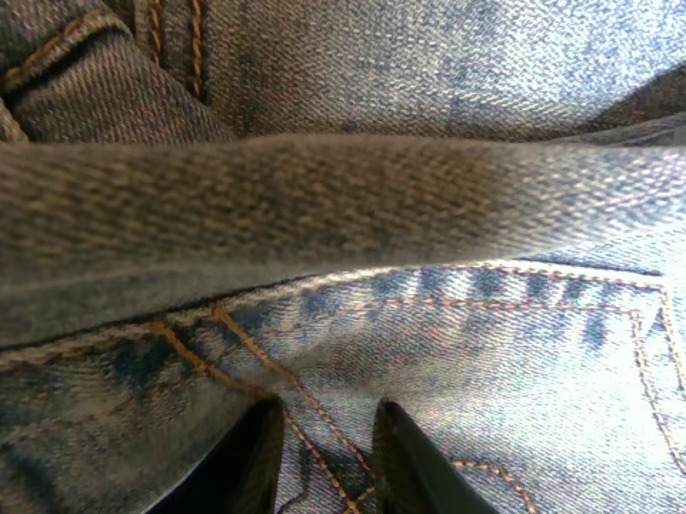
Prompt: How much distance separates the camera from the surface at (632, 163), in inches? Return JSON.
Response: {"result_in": 3.5}

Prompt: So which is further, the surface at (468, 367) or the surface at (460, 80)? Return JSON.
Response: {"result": "surface at (468, 367)"}

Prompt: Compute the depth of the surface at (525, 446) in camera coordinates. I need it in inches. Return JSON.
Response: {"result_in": 4.4}

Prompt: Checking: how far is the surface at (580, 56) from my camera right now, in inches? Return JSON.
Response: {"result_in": 3.3}

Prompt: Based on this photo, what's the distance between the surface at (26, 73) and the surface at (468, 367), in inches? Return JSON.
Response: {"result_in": 4.3}

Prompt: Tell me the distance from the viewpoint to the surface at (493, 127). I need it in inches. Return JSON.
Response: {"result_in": 3.5}

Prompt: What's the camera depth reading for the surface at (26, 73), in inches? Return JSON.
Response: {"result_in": 3.4}

